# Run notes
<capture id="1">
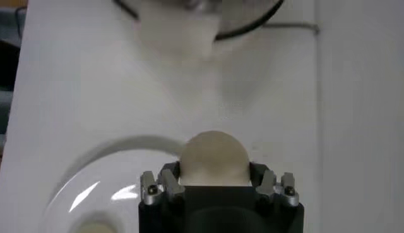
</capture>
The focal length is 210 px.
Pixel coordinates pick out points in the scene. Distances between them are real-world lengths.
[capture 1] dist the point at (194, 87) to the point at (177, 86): 3.4cm
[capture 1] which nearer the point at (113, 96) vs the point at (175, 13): The point at (175, 13)
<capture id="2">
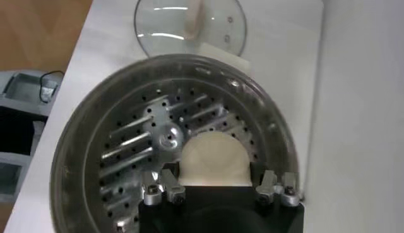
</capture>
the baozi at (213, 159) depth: 21.8cm
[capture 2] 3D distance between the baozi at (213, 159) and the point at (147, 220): 9.8cm
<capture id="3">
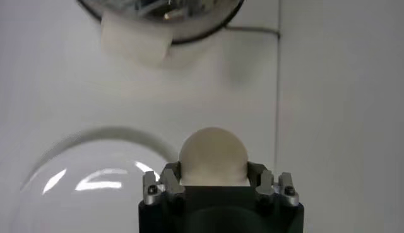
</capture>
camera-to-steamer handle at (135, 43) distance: 26.4cm
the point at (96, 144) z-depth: 39.5cm
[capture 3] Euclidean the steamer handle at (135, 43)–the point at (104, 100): 21.0cm
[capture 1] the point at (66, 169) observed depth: 36.5cm
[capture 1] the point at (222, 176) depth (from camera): 21.0cm
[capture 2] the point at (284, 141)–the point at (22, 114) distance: 98.8cm
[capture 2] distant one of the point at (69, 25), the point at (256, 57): The point at (69, 25)
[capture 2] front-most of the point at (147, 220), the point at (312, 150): The point at (147, 220)
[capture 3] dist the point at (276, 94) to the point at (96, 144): 42.2cm
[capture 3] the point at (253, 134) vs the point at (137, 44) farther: The point at (253, 134)
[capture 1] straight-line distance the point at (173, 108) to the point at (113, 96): 11.5cm
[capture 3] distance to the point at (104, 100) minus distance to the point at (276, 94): -9.5cm
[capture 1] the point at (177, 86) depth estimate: 41.7cm
